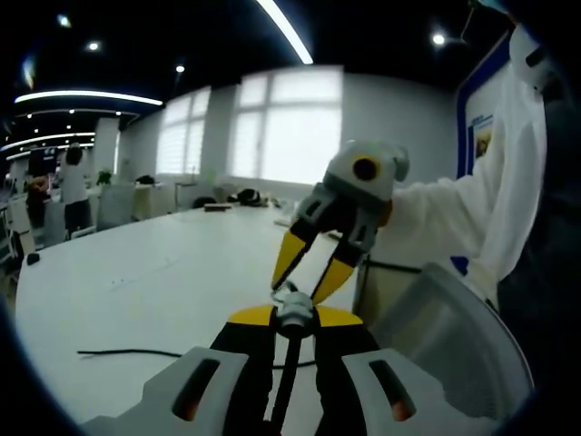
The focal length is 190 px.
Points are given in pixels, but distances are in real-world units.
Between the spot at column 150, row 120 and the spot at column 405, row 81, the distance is 514.3 cm.
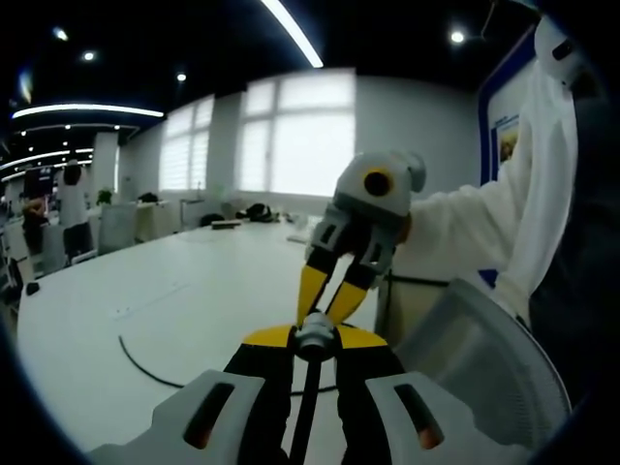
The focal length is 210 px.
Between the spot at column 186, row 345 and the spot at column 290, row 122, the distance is 264.1 cm.
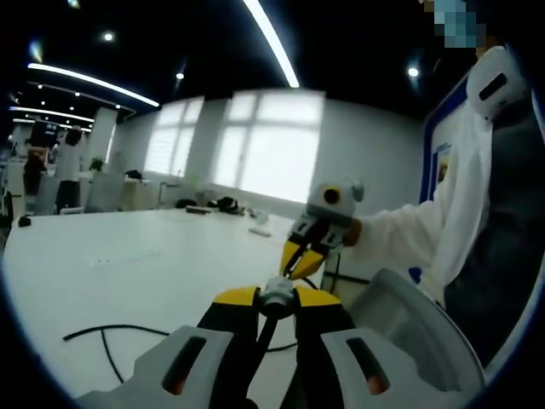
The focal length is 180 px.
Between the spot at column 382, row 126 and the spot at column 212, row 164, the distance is 273.5 cm.
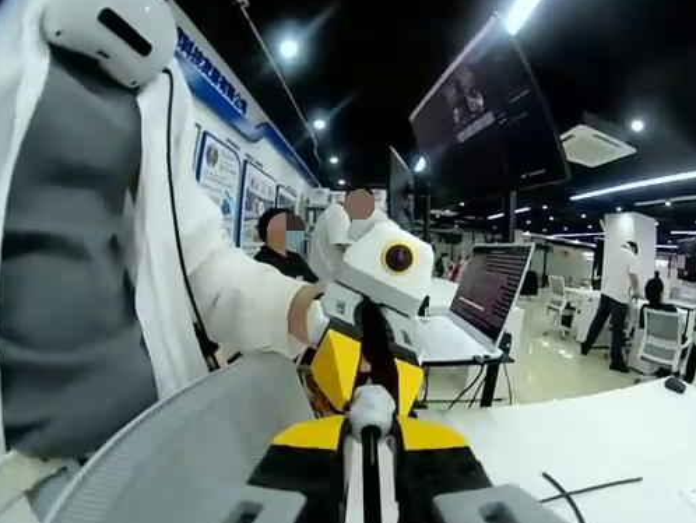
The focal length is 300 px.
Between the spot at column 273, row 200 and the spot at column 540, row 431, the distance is 336.3 cm.
